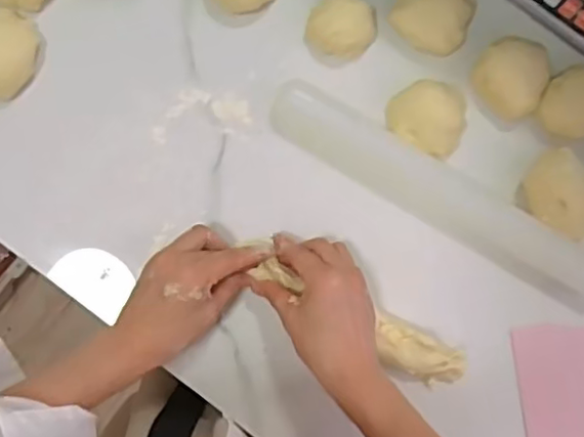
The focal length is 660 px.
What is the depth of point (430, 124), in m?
0.545
